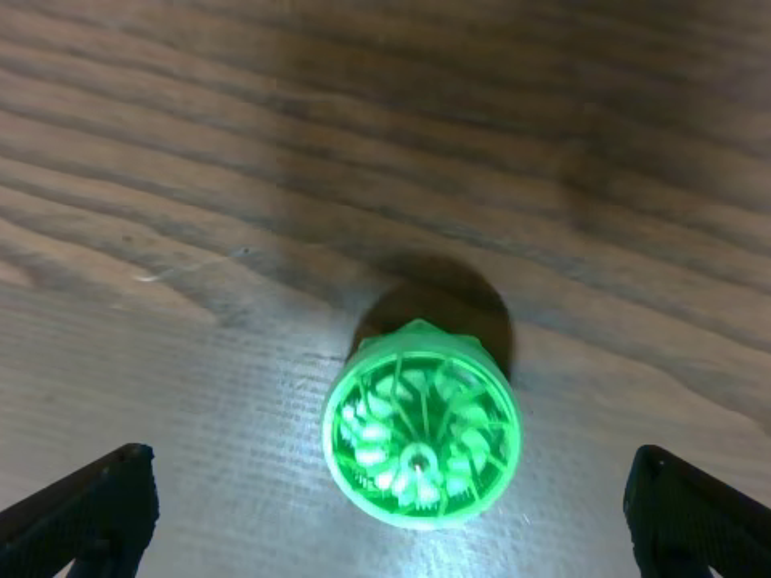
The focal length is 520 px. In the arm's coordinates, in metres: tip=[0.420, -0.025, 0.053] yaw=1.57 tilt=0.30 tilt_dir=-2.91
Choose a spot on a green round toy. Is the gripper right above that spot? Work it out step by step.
Green round toy: pixel (423, 416)
Where the gripper would land: (389, 405)
Gap right in the picture ≈ 0.008 m
Gap up in the picture ≈ -0.003 m
Picture right, in the arm's axes = (cos(yaw), sin(yaw)) = (cos(1.57), sin(1.57)) = (0.001, 1.000)
Picture up, in the arm's axes = (-sin(yaw), cos(yaw)) = (-1.000, 0.001)
Move = gap right * picture right + gap up * picture up = 0.008 * (0.001, 1.000) + (-0.003) * (-1.000, 0.001) = (0.003, 0.008) m
Goal = tip + move = (0.420, -0.025) + (0.003, 0.008) = (0.423, -0.017) m
Length of the move = sqrt(0.003^2 + 0.008^2) = 0.009 m
Lined up (within 0.02 m)? 0.009 < 0.02, so yes
